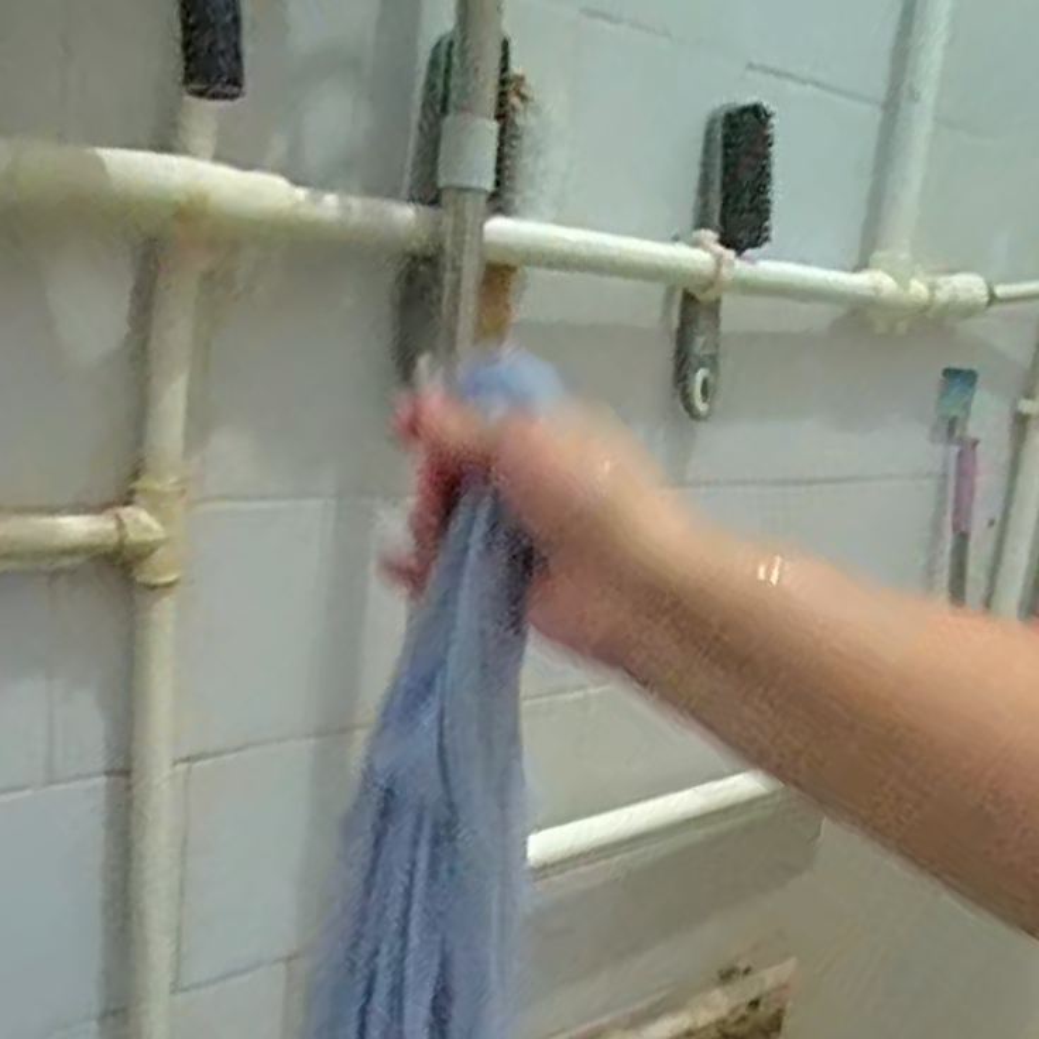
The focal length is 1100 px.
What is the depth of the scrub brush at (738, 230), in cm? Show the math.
Opposite edges: (748, 102), (702, 421)
Actual span parallel to the image plane ≈ 22.4 cm
Span in the image = √((748 − 702)² + (421 − 102)²) = 322 px
Depth = focal length × actual span / span in the image = 1100 × 22.4 / 322 = 76.5 cm
